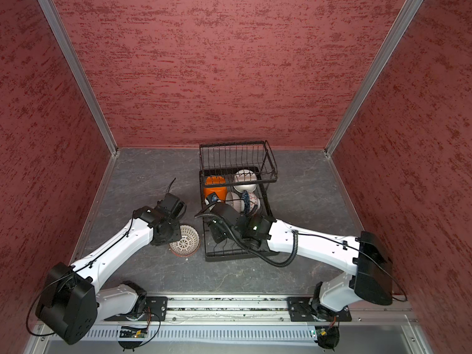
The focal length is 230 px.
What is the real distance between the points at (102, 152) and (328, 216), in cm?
113.0
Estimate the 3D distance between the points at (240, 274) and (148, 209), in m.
0.451
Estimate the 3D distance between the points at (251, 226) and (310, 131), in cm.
83.0
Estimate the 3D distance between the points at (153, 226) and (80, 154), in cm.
61.8
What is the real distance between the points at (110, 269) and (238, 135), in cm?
90.5
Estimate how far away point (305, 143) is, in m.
1.249
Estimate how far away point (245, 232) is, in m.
0.587
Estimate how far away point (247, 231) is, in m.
0.561
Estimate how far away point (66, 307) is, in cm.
40.1
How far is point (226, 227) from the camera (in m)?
0.570
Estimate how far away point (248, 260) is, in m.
0.860
